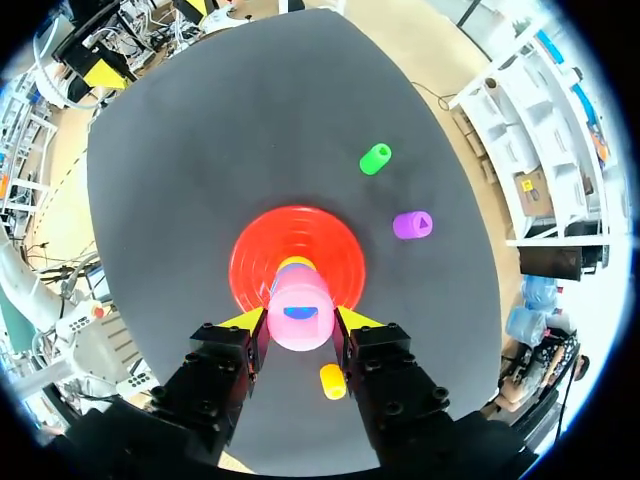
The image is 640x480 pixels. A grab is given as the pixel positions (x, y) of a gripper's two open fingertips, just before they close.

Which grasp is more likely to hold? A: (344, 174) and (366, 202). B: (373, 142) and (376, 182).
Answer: B

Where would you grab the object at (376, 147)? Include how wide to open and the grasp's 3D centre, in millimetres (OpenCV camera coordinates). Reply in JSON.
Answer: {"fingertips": [[360, 149], [385, 174]], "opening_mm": 46, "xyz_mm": [85, -94, 256]}

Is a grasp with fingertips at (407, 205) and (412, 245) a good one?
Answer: Yes

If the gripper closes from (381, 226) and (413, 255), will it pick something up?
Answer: No

